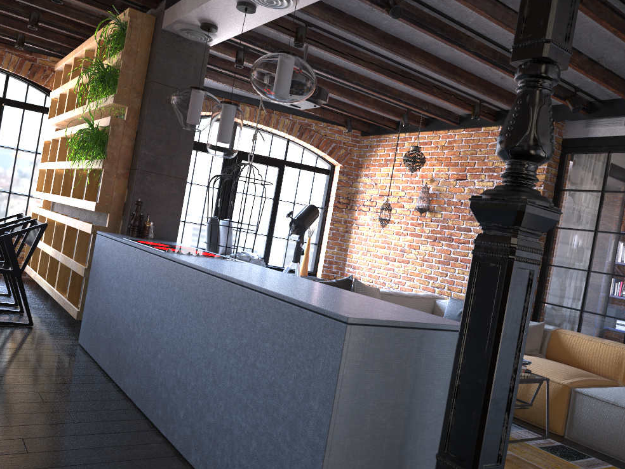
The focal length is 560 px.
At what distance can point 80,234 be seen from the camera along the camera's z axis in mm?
4623

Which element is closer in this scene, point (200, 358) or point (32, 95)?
point (200, 358)

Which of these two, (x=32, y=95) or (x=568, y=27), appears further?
(x=32, y=95)

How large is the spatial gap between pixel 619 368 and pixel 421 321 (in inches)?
126

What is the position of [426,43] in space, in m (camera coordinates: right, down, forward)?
(0.90, -1.51, 4.48)

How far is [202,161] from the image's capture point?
146 ft

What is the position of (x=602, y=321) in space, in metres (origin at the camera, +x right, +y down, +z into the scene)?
(2.61, 0.79, 5.05)

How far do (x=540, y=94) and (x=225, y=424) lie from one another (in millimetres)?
1637

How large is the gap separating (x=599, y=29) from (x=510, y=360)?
2.98 meters

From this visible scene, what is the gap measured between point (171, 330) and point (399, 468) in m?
1.36

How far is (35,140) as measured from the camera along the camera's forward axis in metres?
40.2

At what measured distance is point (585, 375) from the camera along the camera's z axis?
4168 mm

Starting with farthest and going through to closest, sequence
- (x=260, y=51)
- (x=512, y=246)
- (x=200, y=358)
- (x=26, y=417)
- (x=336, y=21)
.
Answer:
(x=260, y=51) > (x=336, y=21) > (x=26, y=417) > (x=200, y=358) > (x=512, y=246)

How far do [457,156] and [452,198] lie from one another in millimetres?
485

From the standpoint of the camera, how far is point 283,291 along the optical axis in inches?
83.9

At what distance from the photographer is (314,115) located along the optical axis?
25.1 feet

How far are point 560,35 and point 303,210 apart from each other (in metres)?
5.35

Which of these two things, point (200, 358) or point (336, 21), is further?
point (336, 21)

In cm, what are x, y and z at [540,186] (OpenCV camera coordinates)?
(224, -47, 552)

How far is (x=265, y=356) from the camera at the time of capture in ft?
6.71

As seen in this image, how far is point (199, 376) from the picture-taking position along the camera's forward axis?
2.45 meters

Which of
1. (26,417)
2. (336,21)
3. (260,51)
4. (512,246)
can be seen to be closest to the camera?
(512,246)

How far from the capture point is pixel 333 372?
1.72 m
